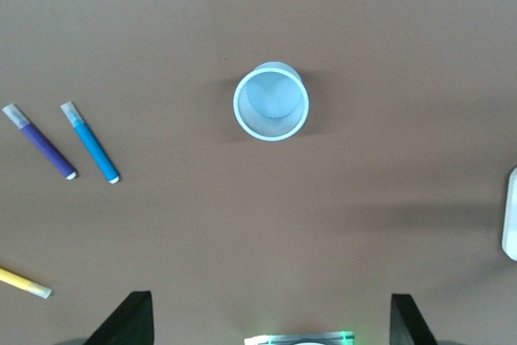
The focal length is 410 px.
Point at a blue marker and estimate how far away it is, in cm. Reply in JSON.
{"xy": [84, 131], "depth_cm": 58.5}
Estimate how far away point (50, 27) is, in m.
0.544
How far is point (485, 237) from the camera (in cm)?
66.1
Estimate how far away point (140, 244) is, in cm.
65.7
